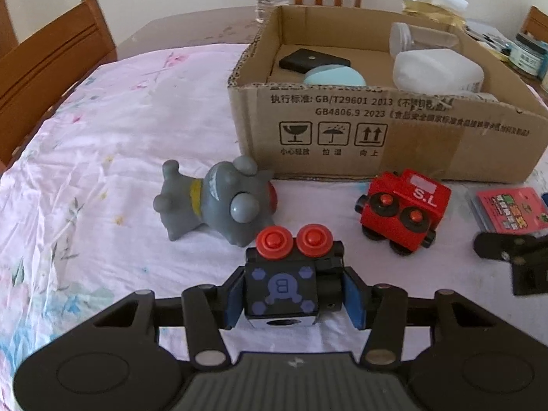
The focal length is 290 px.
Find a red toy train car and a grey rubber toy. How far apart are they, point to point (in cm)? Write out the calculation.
Red toy train car: pixel (405, 208), depth ≈ 16.1 cm
Grey rubber toy: pixel (221, 199), depth ≈ 15.4 cm
Gap in the image plane ≈ 10.6 cm
Depth gap = 16.1 − 15.4 = 0.7 cm
Straight-line distance = √(gap in the image plane² + depth gap²) = √(10.6² + 0.7²) = 10.6 cm
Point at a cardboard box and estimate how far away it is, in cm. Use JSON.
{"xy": [376, 130], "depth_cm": 17.2}
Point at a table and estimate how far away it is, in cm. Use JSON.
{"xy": [104, 130], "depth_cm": 25.1}
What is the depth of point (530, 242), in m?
0.117
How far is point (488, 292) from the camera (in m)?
0.153
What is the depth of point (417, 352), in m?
0.133
